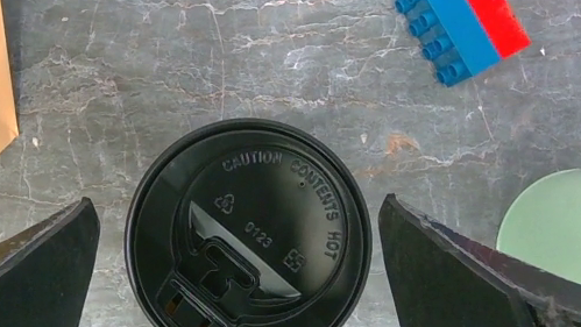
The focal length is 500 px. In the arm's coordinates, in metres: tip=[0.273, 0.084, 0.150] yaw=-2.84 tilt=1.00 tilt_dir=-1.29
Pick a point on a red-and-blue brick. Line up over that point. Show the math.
Red-and-blue brick: pixel (466, 29)
Where the gripper would land: (237, 210)
Gap right in the image ~ 0.124 m
Gap up in the image ~ 0.096 m
Image right, in the arm's axes = (cos(yaw), sin(yaw)) = (cos(-2.84), sin(-2.84)) = (-0.955, -0.297)
Image up, in the arm's axes = (-sin(yaw), cos(yaw)) = (0.297, -0.955)
Move = gap right * image right + gap up * image up = 0.124 * (-0.955, -0.297) + 0.096 * (0.297, -0.955) = (-0.090, -0.129) m
New position = tip + move = (0.273, 0.084) + (-0.090, -0.129) = (0.183, -0.045) m
Length of the move = sqrt((-0.090)**2 + (-0.129)**2) = 0.157 m
Already lined up (within 0.02 m)? 0.157 >= 0.02, so no
